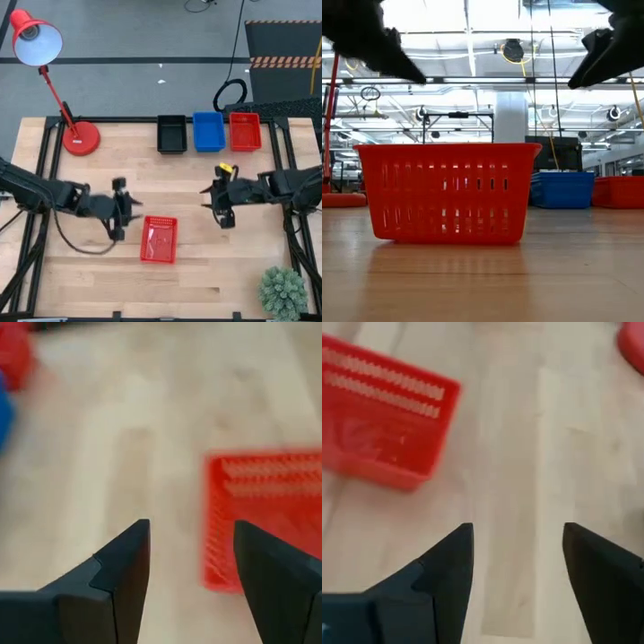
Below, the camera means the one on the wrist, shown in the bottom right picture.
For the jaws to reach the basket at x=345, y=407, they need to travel 16 centimetres to the left, 3 centimetres up and 21 centimetres forward.
